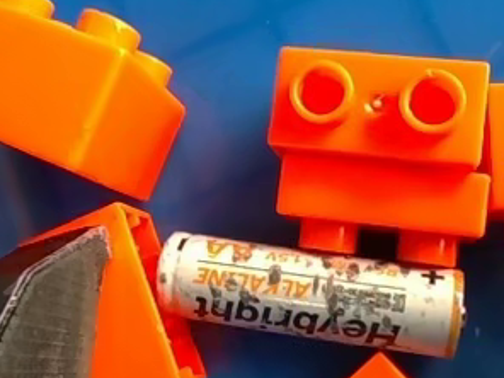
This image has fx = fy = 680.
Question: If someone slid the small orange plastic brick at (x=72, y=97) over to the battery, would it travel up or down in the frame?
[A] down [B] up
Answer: A

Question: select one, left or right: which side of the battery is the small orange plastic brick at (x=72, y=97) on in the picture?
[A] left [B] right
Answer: A

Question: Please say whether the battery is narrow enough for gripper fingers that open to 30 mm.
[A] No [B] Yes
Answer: B

